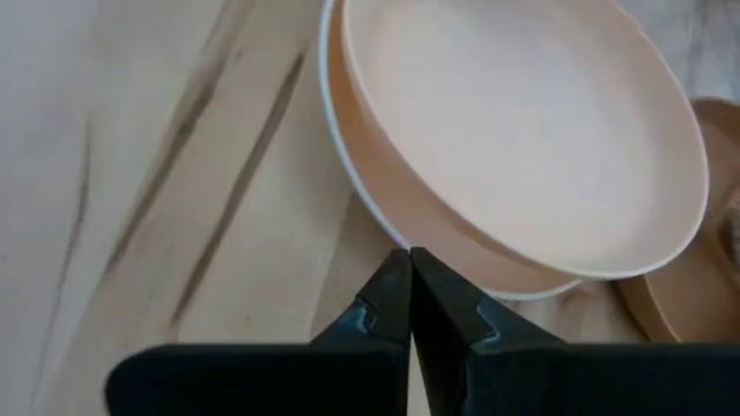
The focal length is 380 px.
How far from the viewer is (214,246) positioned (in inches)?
6.41

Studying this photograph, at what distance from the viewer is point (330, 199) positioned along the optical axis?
0.183 metres

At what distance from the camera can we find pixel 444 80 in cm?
17.5

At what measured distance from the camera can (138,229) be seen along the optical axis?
0.505ft

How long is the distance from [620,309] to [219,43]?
0.915 feet

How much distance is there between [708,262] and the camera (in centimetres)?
26.2

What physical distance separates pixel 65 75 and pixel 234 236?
94 millimetres

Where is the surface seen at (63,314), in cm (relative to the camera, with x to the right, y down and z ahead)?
(-11.7, 4.1, 14.2)

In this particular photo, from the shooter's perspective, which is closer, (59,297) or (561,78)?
(59,297)

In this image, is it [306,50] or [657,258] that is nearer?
[657,258]

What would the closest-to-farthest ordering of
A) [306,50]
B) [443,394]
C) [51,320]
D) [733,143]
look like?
[443,394] → [51,320] → [306,50] → [733,143]

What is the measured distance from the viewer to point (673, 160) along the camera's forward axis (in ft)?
0.593

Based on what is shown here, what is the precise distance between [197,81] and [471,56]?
0.130 metres

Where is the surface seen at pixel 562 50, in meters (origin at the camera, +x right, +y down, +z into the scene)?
(0.102, -0.084, 0.196)

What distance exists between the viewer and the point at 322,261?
17.8cm

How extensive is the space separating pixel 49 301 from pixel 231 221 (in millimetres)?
72

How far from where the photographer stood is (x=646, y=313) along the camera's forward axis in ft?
0.724

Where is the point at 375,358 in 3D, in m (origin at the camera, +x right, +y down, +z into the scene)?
(0.001, 0.014, 0.034)

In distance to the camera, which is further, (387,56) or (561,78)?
(561,78)

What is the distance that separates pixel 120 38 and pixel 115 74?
1.7 cm

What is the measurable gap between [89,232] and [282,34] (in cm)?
12.4

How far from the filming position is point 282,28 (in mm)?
185

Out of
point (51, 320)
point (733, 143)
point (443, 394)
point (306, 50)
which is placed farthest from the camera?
point (733, 143)
